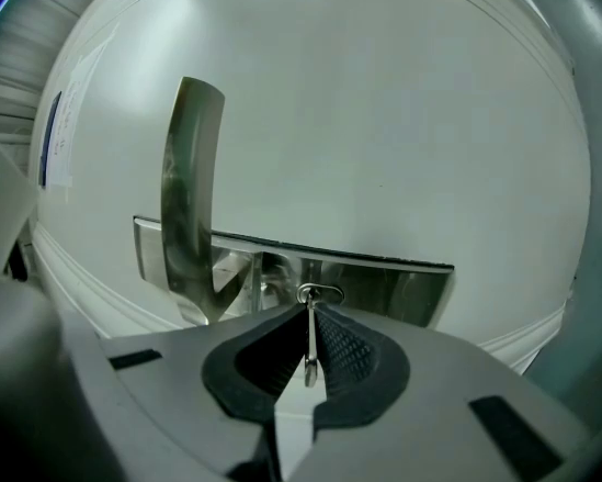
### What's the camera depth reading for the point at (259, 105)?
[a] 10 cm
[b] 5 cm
[a] 10 cm

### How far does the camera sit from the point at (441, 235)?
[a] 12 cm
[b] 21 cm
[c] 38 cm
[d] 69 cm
[a] 12 cm

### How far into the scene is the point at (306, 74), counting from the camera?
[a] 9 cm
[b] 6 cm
[a] 9 cm

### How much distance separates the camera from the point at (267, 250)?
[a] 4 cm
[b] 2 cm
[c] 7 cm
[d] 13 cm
[d] 13 cm

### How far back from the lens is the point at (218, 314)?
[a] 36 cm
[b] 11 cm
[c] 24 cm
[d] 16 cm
[b] 11 cm

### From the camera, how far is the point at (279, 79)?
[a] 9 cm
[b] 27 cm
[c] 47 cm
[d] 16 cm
[a] 9 cm

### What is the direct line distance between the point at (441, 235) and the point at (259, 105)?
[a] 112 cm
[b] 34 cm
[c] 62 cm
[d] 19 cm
[d] 19 cm

